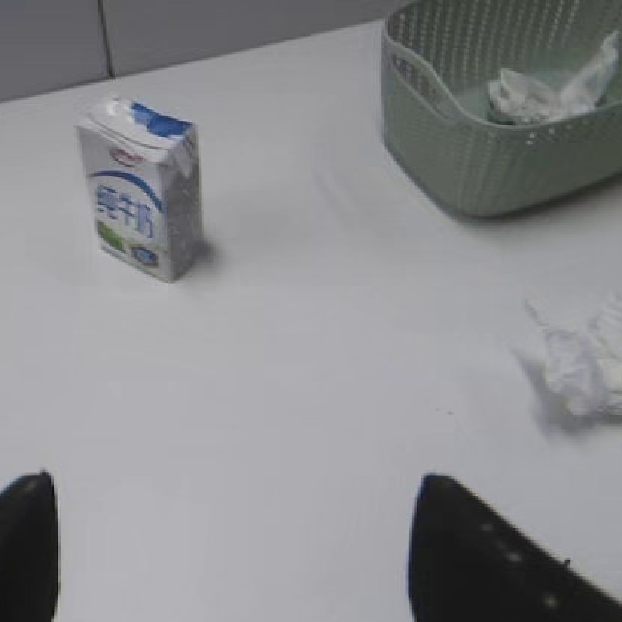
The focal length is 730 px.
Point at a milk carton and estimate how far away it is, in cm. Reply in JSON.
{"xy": [142, 155], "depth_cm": 40.5}
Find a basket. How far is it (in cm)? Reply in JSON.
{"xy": [481, 167], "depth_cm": 45.0}
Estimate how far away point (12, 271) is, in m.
0.48
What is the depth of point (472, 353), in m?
0.44
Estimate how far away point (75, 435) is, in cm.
41.2
